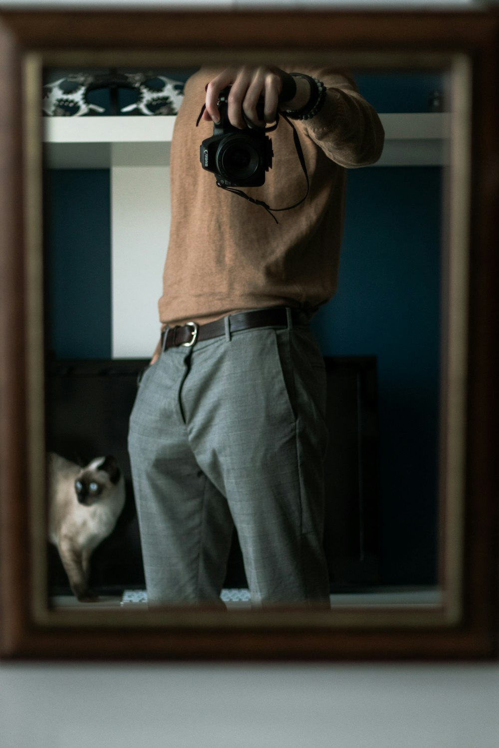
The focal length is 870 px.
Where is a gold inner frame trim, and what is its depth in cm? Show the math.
Location: (449, 354)
Edge pixels: (243, 54), (288, 628)
Apparent size = √((288 - 243)² + (628 - 54)²) = 576 px
Real size ≈ 52.0 cm
Depth = focal length × real size / apparent size = 870 × 52.0 / 576 = 78.5 cm
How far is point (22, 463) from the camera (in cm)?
78.7
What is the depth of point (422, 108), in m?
0.853
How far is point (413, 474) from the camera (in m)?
0.895
